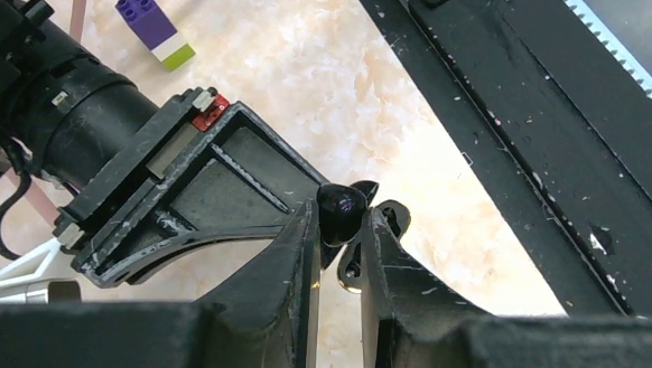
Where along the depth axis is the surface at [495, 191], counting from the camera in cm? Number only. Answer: 40
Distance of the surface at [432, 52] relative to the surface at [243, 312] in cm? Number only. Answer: 42
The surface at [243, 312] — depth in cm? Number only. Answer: 7
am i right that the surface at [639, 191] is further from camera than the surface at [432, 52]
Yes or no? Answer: no
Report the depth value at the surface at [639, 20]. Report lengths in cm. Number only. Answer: 40
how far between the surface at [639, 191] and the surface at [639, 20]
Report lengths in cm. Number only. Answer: 15
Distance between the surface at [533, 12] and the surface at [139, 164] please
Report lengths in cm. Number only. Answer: 37
